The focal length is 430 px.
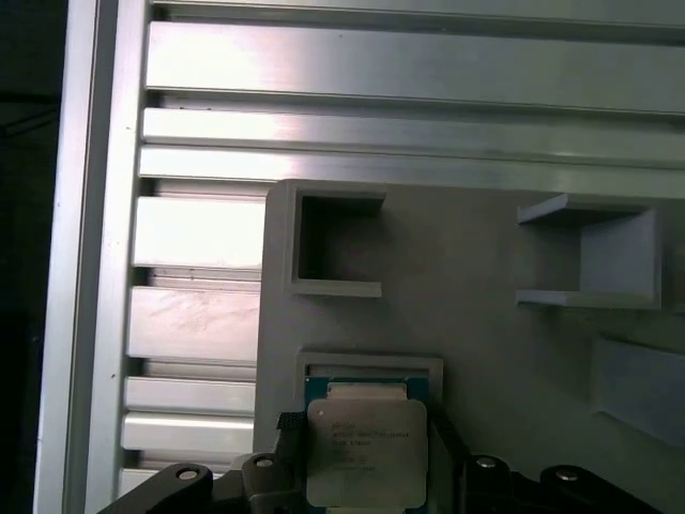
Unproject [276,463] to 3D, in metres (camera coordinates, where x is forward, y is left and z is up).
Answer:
(0.115, 0.017, -0.055)

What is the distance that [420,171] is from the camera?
0.19 meters

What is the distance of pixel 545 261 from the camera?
7.08 inches

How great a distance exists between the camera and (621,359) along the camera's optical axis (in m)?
0.16

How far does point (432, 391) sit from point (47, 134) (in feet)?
4.00

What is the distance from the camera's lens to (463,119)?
0.19m

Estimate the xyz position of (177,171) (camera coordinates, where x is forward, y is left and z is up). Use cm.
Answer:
(18.9, 7.3, 4.0)

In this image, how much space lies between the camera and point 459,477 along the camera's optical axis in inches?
4.56

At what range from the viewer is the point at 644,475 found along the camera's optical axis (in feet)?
0.58

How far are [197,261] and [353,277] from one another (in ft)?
0.23

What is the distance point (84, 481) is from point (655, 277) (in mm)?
240

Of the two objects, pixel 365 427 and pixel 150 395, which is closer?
pixel 365 427

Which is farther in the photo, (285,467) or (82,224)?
(82,224)

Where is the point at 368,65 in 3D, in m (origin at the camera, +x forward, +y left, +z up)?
(0.190, -0.013, 0.088)

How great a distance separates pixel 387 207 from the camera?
0.18 metres

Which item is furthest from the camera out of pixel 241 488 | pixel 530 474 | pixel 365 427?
pixel 530 474

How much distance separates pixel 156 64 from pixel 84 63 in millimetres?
33

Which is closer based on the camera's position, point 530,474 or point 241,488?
point 241,488

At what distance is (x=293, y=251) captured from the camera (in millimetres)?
140

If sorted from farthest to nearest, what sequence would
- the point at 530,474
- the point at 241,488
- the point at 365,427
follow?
the point at 530,474
the point at 365,427
the point at 241,488

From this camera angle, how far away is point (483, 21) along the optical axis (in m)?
0.19

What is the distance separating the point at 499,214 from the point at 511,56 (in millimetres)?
74

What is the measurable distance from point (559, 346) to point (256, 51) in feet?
0.61
